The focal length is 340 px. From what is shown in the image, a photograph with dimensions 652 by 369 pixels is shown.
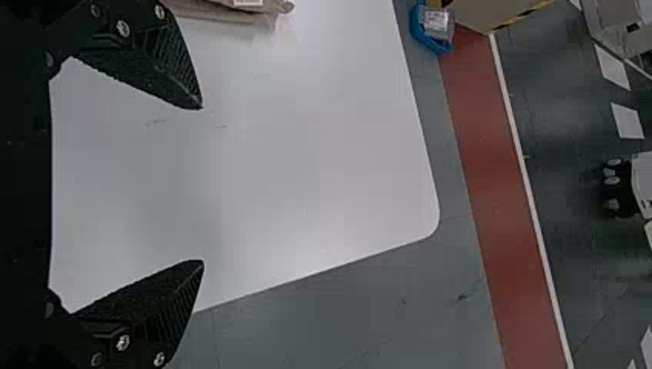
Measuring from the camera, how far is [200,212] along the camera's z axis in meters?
0.250

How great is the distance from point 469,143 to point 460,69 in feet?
1.737

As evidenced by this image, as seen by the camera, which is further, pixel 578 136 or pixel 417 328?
pixel 578 136

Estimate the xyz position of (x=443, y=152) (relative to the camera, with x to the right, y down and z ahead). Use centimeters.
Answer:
(65.4, -17.5, 193.7)

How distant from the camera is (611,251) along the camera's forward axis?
3.476m

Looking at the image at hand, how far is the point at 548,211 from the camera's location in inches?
105.78

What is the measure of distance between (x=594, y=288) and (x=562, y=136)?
4.748 feet

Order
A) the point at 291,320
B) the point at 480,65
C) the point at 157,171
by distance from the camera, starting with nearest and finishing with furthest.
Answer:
the point at 157,171, the point at 291,320, the point at 480,65

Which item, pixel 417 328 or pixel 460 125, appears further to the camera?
pixel 460 125

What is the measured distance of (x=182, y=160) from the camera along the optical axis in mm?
249

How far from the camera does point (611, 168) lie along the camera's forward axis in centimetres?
383.3

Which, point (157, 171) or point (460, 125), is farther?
point (460, 125)

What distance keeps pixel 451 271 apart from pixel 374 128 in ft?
5.211

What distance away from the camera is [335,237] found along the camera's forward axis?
324mm

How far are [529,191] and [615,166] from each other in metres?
2.201

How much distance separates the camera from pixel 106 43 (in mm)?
120

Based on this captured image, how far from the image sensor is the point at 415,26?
6.362 ft

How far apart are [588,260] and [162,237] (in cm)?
375.4

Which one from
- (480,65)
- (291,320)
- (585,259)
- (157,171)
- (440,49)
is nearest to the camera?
(157,171)

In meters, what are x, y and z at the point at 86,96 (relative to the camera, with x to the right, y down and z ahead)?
(-0.162, -0.058, 0.219)

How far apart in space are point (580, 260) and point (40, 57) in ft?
12.046

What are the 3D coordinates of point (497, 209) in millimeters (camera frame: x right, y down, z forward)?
(1096, 176, 2189)

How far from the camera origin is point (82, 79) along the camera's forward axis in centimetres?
21.9
